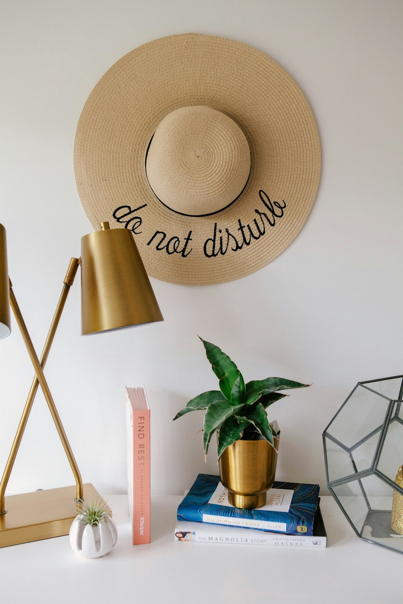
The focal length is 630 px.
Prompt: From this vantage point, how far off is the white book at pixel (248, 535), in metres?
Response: The white book at pixel (248, 535) sits about 0.962 metres away.

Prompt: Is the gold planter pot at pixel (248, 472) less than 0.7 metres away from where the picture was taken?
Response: No

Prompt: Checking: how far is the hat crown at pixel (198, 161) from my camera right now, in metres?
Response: 1.071 metres, roughly.

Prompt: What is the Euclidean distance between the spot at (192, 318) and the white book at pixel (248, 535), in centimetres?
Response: That's roughly 38.5 centimetres.

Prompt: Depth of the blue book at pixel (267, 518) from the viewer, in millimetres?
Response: Depth: 966 millimetres.

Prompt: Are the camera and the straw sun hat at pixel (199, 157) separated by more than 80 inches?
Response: No

